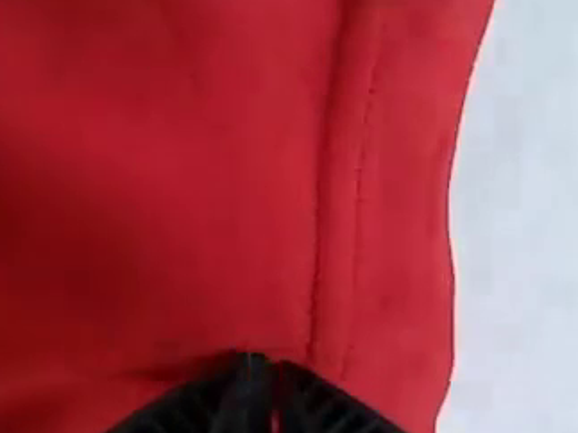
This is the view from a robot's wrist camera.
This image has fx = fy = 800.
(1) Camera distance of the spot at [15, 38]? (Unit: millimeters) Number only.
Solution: 134
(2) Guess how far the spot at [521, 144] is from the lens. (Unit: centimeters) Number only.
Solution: 15.4
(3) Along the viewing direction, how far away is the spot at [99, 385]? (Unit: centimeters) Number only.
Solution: 14.2
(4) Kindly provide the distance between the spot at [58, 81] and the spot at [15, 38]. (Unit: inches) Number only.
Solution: 0.4
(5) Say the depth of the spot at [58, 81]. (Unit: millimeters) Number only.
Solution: 135
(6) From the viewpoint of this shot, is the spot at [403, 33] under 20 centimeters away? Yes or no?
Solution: yes
